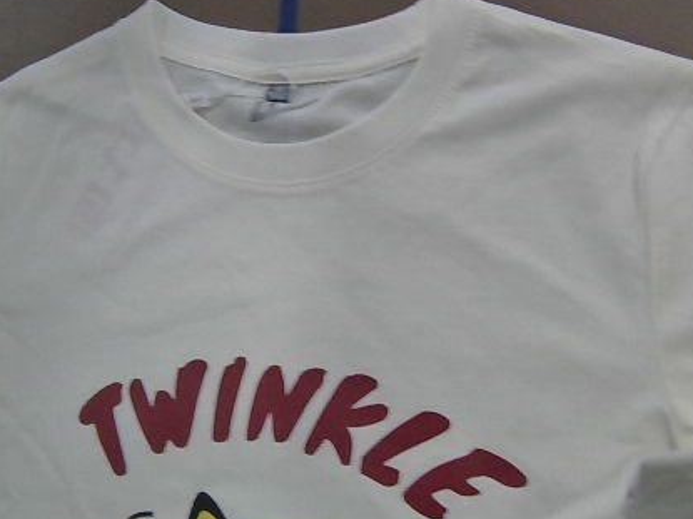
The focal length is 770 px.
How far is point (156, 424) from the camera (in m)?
0.42
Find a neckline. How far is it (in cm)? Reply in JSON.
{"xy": [428, 32], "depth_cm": 40.0}
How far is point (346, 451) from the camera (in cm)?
38.6
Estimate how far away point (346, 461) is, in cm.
38.6
